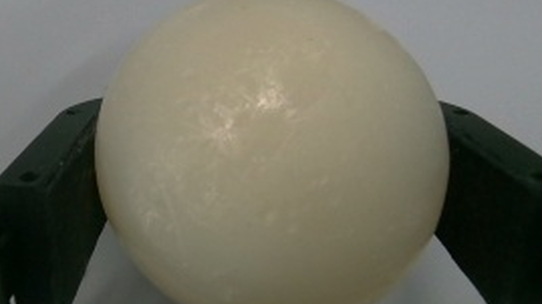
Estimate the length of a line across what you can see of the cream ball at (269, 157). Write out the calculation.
True size ≈ 6.1 cm
Endpoints: (129, 53), (410, 263)
Apparent size = √((410 - 129)² + (263 - 53)²) = 351 px
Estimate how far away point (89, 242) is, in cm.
8.1
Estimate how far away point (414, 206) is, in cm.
7.1
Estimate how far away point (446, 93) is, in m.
0.132
